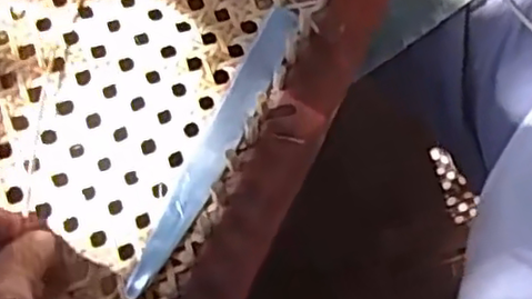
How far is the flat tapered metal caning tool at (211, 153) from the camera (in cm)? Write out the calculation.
Opposite edges: (291, 8), (132, 298)
Actual span across the view: about 14.9 cm
Span in pixels = sqrt((291 - 132)^2 + (298 - 8)^2) = 331 px
Focal length: about 710 px
Depth = focal length * actual span / span in pixels = 710 * 14.9 / 331 = 32.0 cm
